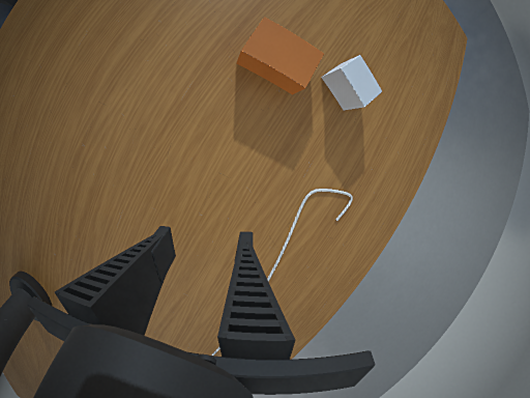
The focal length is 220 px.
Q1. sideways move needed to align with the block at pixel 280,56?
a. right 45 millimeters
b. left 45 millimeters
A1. a

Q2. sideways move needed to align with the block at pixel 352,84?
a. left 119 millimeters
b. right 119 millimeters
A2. b

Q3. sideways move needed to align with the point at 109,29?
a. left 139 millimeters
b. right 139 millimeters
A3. a

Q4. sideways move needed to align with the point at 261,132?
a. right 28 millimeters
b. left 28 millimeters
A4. a

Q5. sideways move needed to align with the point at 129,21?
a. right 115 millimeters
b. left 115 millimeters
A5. b

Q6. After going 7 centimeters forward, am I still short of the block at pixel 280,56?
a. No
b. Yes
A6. b

